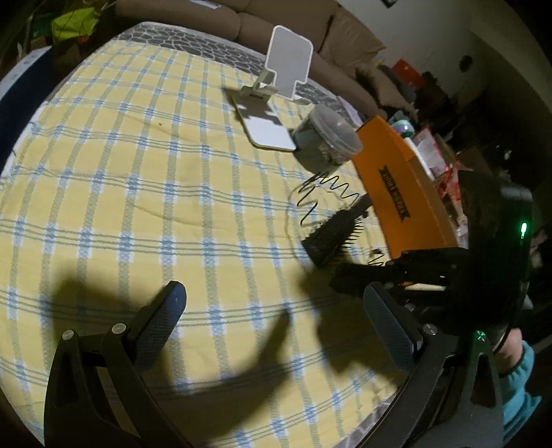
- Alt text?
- A black gripper reaches over a checked tablecloth with a few household items near a sofa.
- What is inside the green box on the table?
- The box is orange, not green.
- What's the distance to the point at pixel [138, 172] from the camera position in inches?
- around 5.2 inches
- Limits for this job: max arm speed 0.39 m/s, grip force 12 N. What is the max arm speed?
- The max arm speed is 0.39 m/s.
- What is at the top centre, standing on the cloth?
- A white phone or tablet stand.
